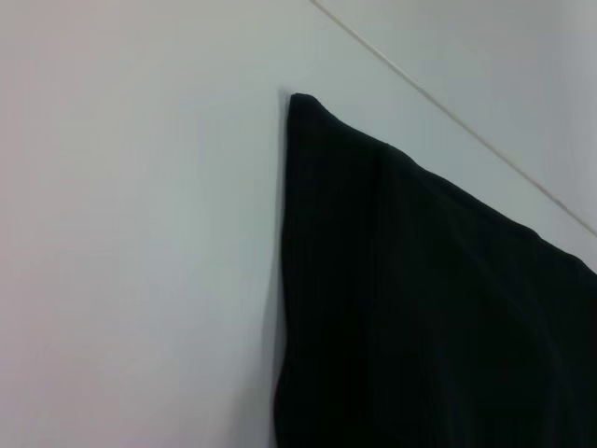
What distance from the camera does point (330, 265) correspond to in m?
0.237

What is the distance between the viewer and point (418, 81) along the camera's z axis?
35.8 cm

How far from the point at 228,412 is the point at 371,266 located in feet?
0.300

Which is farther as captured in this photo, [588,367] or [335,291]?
[588,367]

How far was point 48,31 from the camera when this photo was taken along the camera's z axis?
0.192 meters

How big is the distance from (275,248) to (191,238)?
39 millimetres

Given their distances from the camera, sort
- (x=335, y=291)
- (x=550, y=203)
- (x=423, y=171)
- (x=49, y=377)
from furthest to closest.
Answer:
(x=550, y=203), (x=423, y=171), (x=335, y=291), (x=49, y=377)

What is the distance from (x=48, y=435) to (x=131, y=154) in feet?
0.305

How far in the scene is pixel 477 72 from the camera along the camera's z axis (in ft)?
1.401

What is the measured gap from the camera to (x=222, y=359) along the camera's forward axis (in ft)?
0.640

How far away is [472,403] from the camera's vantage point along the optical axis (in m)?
0.277

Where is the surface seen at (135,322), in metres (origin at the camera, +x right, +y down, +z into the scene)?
(-0.049, 0.030, 0.179)

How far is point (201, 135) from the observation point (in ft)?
0.729

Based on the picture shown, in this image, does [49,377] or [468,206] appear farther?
[468,206]

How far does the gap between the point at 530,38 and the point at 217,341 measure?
47.7cm

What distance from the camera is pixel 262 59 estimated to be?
0.263 m

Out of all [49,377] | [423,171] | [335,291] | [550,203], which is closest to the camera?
[49,377]

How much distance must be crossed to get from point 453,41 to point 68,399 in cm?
36.5

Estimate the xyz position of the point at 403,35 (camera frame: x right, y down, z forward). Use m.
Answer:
(0.071, -0.122, 0.365)

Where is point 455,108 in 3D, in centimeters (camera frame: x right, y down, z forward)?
(10.9, -7.9, 38.3)

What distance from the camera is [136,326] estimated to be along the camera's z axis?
0.178 m

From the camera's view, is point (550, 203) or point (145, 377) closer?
point (145, 377)

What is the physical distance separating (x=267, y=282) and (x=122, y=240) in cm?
6.0
